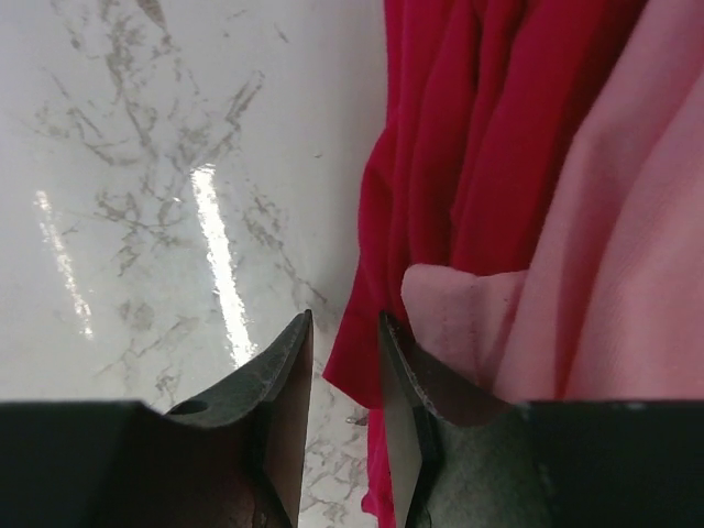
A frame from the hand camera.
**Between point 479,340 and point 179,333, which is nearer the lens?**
Point 479,340

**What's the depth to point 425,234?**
11.3 cm

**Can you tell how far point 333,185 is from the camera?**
14.4 cm

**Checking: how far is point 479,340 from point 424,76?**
6.7 cm

